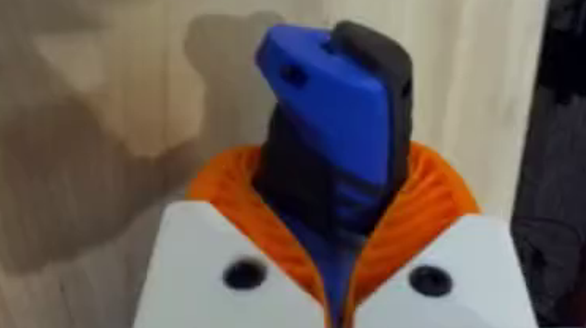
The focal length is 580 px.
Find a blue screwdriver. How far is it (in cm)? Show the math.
Position in the image: (335, 137)
Edge pixels: (255, 172), (406, 176)
Size in the image = sqrt((406 - 255)**2 + (176 - 172)**2) = 151 px
True size ~ 4.4 cm
Distance from the camera = focal length * true size / size in the image = 580 * 4.4 / 151 = 16.9 cm
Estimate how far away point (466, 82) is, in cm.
32.2
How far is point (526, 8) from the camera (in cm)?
34.1
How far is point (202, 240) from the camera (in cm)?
13.3
